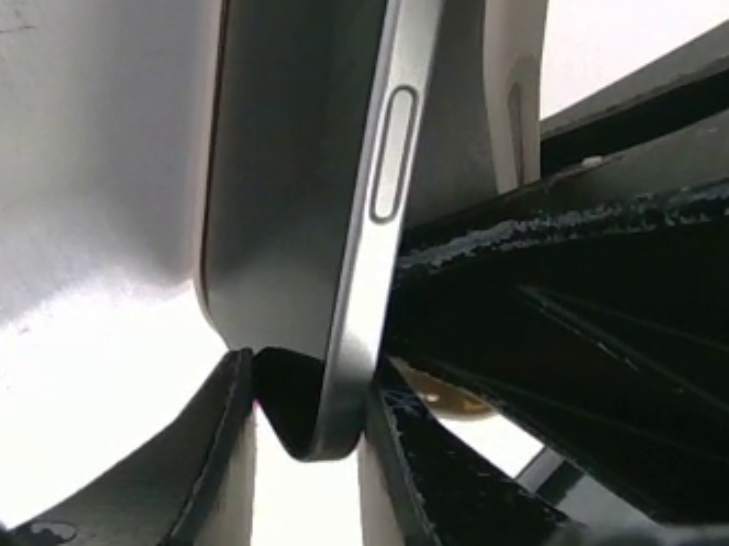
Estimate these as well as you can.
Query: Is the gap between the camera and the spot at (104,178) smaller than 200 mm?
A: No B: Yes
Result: B
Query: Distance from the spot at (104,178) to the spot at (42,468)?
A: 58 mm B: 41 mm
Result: A
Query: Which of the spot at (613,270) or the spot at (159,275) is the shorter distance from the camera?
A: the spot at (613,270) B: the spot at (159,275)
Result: A
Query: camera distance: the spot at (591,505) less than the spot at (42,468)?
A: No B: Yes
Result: A
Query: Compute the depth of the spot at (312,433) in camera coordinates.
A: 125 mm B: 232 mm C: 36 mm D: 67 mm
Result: A
